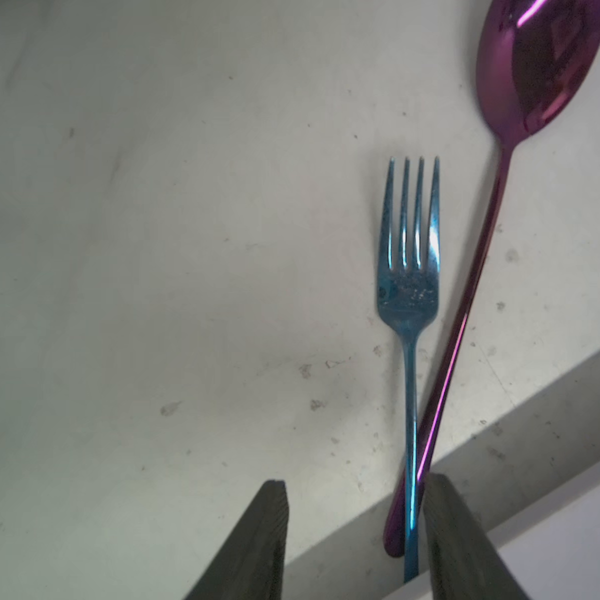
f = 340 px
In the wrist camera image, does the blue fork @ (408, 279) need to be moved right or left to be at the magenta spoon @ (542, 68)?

right

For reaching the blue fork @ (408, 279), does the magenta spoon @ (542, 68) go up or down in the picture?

down

